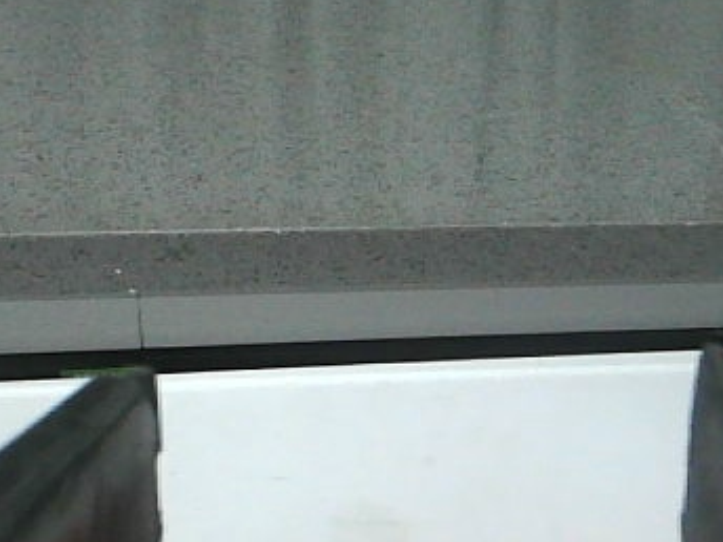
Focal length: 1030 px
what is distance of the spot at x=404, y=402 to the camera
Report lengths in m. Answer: Roughly 0.608 m from the viewpoint.
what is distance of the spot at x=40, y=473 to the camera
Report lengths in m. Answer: Roughly 0.091 m from the viewpoint.
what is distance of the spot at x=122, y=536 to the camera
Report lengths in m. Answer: Roughly 0.105 m from the viewpoint.
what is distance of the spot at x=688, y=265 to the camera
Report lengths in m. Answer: Roughly 0.611 m from the viewpoint.
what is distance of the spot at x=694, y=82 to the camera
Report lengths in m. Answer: Roughly 0.781 m from the viewpoint.
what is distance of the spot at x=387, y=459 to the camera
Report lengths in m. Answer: Roughly 0.570 m from the viewpoint.
